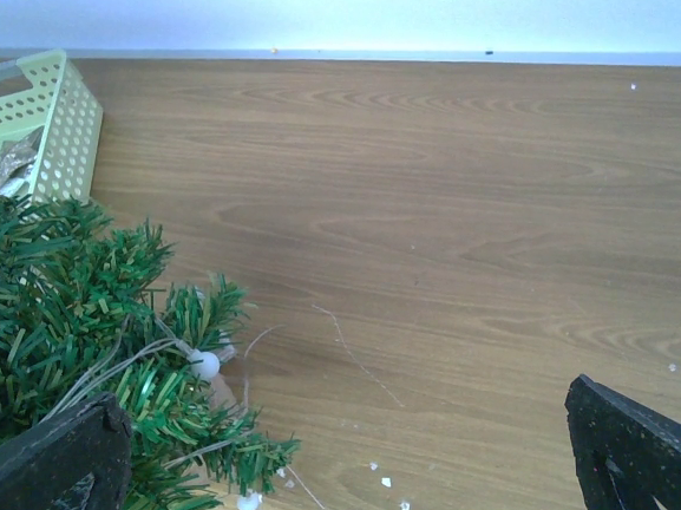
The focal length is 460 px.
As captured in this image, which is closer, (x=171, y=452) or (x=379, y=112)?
(x=171, y=452)

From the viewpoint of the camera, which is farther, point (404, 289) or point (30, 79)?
point (30, 79)

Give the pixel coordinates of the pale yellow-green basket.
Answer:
[35,122]

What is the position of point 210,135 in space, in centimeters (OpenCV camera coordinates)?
(-14.9, -13.8, 53.2)

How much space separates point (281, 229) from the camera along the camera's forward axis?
1.484 ft

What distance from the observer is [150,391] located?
0.642ft

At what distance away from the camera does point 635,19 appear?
45.8 centimetres

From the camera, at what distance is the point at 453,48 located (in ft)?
1.777

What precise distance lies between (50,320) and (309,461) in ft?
0.706

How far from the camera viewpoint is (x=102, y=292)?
0.755 ft

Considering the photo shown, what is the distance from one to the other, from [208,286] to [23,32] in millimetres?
572

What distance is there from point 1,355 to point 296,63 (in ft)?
1.525

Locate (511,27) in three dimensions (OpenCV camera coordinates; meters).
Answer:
(0.188, -0.249, 0.500)

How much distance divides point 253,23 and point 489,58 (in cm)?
29.3

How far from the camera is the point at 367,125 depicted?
0.493 m

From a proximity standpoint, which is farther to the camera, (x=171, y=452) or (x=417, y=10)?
(x=417, y=10)

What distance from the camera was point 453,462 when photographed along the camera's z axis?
0.331 m

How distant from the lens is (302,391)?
0.376 m
